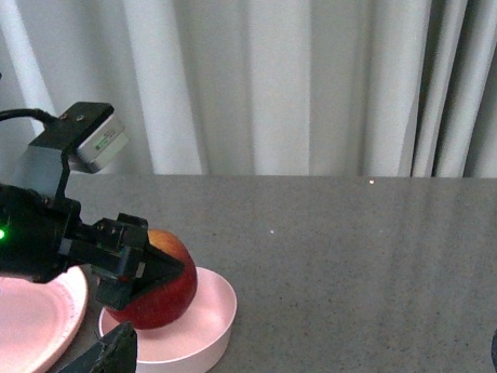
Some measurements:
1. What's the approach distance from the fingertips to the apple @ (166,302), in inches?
About 8.2 in along the axis.
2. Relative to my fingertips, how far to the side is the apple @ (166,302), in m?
Roughly 0.103 m to the left for the apple @ (166,302).
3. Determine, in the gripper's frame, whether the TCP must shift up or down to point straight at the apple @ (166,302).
To aim directly at the apple @ (166,302), the end effector must shift, in its own frame, down.
